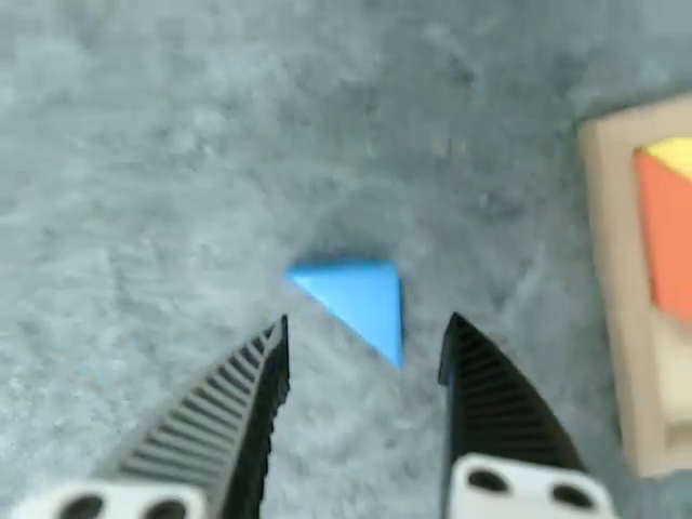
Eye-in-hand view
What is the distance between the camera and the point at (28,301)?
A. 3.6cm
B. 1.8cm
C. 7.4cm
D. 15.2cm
D. 15.2cm
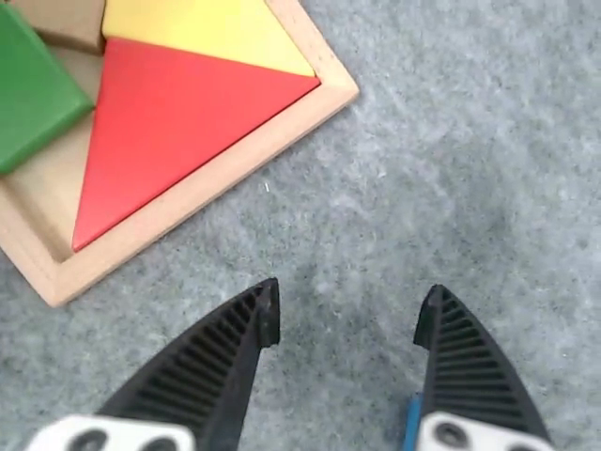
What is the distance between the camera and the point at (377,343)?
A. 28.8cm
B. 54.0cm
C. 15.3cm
C. 15.3cm
